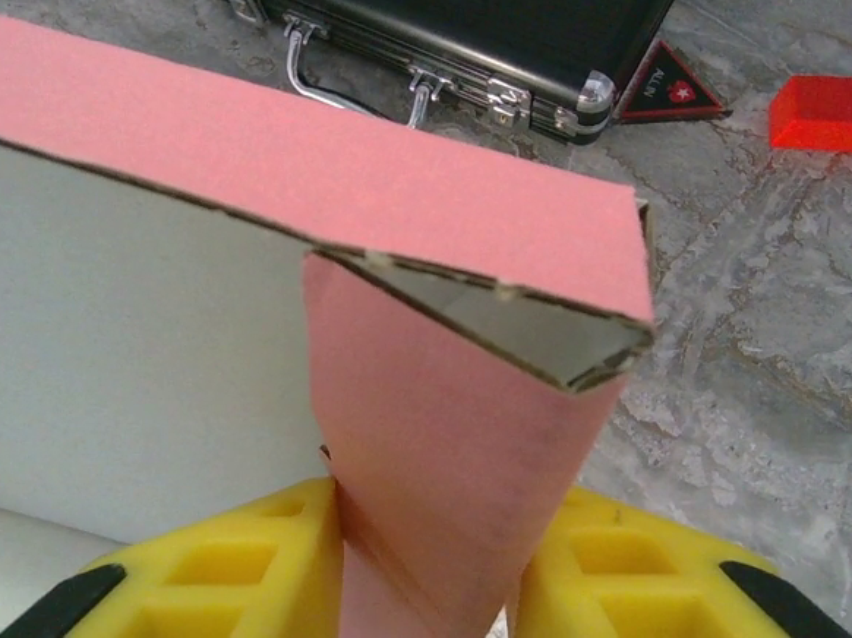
After going 600 millimeters forward, am I still short of the red block? Yes or no?
no
After going 200 millimeters forward, am I still short of the small red-and-black triangle? Yes or no?
yes
left or right for the red block
right
From the fingertips, how would one move along the gripper's axes to arrive at the paper box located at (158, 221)?
left 30 millimeters; up 51 millimeters; back 9 millimeters
